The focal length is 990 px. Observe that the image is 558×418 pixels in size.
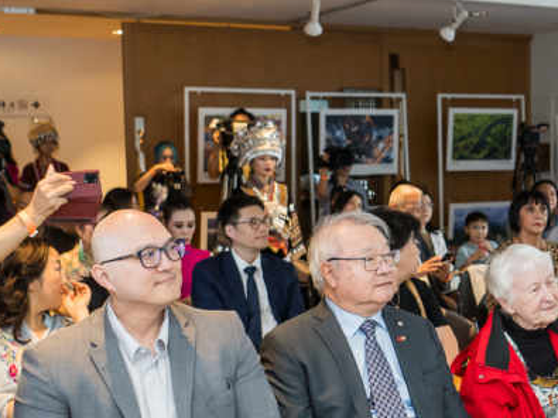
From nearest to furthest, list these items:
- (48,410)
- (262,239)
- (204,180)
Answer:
(48,410) < (262,239) < (204,180)

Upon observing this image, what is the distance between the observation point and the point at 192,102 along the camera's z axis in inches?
438

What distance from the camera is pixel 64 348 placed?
255 centimetres

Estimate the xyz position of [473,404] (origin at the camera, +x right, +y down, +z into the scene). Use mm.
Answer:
(588, 594, 2940)

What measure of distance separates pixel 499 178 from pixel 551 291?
932 cm

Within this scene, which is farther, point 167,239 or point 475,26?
point 475,26

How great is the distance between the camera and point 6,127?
1235cm

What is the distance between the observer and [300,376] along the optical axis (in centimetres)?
274

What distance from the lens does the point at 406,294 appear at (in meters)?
4.33

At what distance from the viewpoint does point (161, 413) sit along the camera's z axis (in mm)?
2565

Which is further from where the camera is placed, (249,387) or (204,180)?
(204,180)

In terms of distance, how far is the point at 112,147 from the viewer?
1267cm

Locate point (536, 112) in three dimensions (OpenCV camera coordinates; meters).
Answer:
(3.20, -1.22, 12.13)

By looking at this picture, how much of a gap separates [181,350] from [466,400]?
92 cm

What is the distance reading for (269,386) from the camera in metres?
2.67

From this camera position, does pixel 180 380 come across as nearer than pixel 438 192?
Yes

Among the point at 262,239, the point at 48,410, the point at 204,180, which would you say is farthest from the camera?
the point at 204,180

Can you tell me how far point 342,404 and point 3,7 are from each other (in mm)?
8138

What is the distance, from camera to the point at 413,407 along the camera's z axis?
109 inches

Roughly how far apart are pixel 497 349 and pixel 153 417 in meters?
1.05

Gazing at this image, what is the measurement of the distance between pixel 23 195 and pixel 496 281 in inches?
220

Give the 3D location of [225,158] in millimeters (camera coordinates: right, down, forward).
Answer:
(-467, -454, 9405)

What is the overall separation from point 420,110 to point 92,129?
3.94 m
